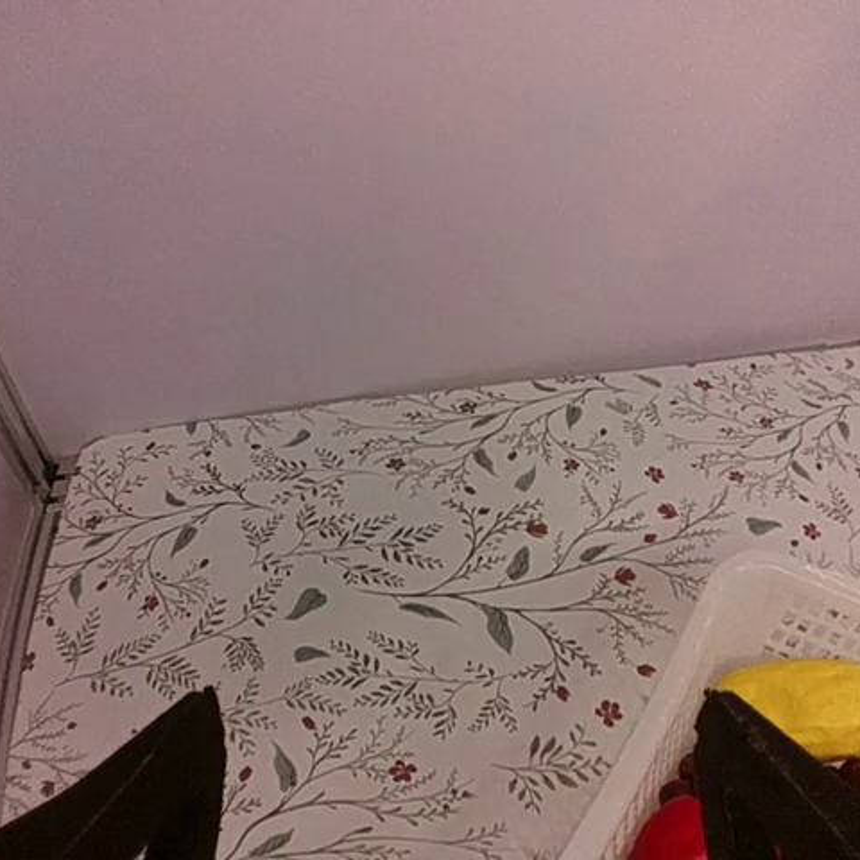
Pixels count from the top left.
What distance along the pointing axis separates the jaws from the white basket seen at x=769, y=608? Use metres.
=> 0.165 m
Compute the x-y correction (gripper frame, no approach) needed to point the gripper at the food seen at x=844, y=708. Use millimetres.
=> 201 mm right; 156 mm down
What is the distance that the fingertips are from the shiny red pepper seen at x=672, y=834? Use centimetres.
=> 21.0 cm
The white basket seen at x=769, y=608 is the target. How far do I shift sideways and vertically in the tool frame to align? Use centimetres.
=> 17.3 cm right; 13.6 cm down
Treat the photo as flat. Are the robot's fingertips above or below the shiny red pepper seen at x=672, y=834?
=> above
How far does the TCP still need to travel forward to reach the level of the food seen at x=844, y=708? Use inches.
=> 4.0 in
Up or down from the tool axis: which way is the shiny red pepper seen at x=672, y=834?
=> down
